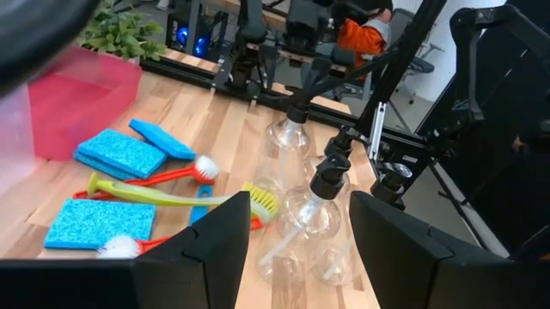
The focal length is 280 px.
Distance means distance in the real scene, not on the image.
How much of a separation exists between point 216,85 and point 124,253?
1.703 feet

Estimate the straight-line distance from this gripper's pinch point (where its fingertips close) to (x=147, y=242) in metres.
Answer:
0.28

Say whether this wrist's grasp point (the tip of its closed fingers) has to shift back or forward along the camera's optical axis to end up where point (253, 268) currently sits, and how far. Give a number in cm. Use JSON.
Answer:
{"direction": "forward", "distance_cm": 25.8}

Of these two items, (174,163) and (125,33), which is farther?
(125,33)

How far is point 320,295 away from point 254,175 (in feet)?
0.77

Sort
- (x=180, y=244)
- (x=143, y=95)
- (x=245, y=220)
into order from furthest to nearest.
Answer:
(x=143, y=95) > (x=245, y=220) > (x=180, y=244)

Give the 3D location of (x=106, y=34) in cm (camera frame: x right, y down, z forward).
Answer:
(-33.1, -24.0, 53.7)

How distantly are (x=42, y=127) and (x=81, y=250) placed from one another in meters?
0.18

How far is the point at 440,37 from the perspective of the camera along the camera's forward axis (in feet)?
13.39

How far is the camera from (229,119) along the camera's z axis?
645 millimetres

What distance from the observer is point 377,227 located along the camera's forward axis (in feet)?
0.27

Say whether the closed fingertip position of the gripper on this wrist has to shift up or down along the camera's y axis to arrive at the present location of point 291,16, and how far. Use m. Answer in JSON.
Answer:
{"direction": "up", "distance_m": 0.243}

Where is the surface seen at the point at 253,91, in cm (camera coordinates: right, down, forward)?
(-6.3, -17.6, 73.9)

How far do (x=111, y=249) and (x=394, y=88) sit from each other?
0.68 metres

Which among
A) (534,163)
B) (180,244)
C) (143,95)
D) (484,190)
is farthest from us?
(484,190)

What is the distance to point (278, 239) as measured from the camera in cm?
41.7

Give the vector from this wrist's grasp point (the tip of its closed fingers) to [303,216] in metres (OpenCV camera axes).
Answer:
(0.018, 0.044, 0.185)

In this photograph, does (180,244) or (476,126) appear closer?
(180,244)

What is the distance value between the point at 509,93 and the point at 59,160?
2850mm

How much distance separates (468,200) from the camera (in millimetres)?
2370

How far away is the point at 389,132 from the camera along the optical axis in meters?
0.83

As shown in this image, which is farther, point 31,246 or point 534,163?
point 534,163

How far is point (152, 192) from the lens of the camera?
0.38 m

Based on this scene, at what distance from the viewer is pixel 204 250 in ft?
0.20

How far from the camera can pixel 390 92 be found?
0.71m

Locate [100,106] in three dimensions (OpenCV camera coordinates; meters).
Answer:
(-0.287, -0.083, 0.451)

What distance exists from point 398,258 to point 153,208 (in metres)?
0.36
